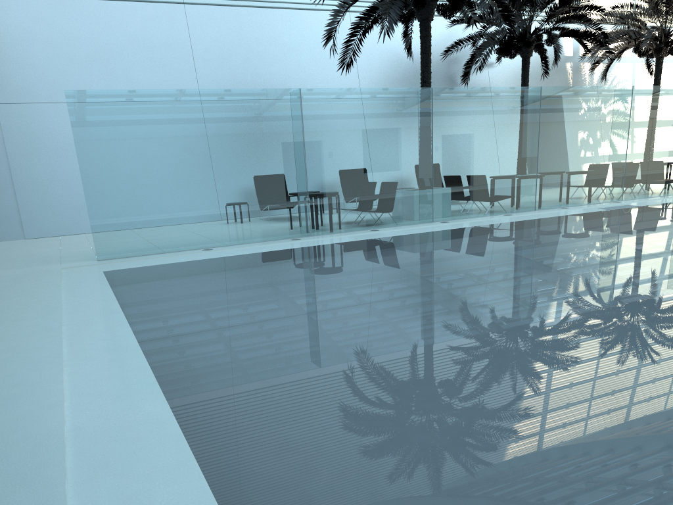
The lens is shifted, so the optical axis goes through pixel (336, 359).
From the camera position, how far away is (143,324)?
18.1ft

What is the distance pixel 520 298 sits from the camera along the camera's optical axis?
5584 mm

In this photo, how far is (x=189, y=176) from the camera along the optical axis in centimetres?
998

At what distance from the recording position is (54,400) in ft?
11.9

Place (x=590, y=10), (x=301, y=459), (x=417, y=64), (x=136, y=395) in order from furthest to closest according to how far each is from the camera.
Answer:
(x=417, y=64) > (x=590, y=10) > (x=136, y=395) > (x=301, y=459)

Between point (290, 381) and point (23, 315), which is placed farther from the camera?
point (23, 315)

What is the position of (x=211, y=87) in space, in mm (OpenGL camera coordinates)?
(-3471, 7579, -15971)

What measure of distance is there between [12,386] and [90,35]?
1431cm

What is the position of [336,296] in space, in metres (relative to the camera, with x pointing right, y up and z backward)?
(0.00, 0.67, -6.17)

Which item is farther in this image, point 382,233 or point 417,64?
point 417,64

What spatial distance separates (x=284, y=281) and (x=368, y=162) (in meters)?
5.18

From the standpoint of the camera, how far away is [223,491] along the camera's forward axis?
8.36 ft

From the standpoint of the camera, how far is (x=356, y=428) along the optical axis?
3074 millimetres

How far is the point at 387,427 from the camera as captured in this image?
3058 millimetres

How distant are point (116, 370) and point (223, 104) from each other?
725 centimetres

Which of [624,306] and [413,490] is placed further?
[624,306]

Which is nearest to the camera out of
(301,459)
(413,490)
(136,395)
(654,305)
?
(413,490)

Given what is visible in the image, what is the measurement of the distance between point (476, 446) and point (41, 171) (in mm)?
15071

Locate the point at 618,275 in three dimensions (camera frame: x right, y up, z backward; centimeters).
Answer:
(311, 92, -631)

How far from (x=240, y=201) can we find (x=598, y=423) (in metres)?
8.74

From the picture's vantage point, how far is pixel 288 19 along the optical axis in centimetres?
1672

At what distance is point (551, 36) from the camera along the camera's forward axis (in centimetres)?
1574

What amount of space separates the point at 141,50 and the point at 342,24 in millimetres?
6115
